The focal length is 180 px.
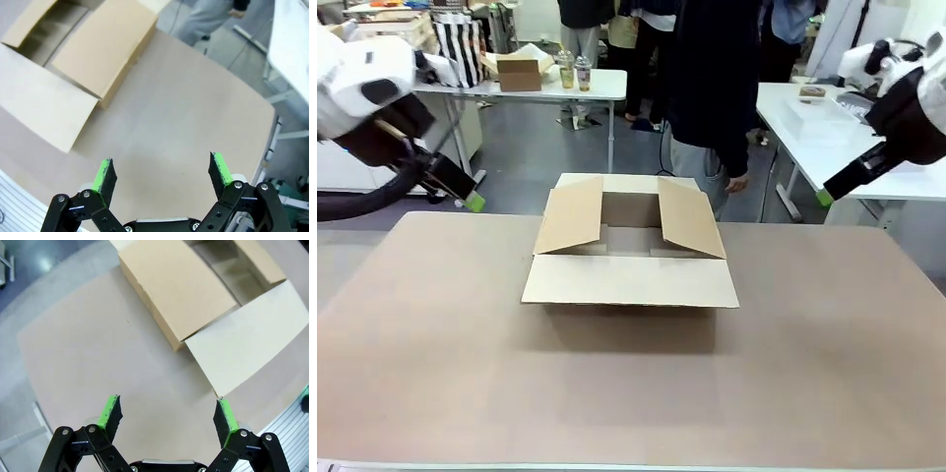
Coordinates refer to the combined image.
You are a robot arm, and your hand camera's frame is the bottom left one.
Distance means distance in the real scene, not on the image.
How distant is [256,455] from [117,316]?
0.407m

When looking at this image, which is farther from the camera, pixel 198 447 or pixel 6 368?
pixel 6 368

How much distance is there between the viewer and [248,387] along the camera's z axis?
0.401 meters

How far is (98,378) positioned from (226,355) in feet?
0.945

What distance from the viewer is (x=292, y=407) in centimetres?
99.7

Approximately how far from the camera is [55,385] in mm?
399

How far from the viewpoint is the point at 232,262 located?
1.456 feet

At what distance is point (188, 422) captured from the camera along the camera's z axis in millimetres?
391

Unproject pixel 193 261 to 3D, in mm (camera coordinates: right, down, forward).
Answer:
(81, -204, 325)

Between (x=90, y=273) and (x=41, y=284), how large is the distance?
21.25 inches

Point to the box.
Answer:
[179,288]

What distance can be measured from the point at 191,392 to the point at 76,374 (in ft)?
0.925

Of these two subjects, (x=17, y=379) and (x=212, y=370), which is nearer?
(x=212, y=370)

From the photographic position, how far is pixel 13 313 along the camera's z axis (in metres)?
1.302

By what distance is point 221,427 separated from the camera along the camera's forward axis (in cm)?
11.6

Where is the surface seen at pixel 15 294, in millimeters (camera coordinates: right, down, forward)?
(-1463, -672, 1329)

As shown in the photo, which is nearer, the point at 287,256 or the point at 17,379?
the point at 287,256

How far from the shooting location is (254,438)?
89mm
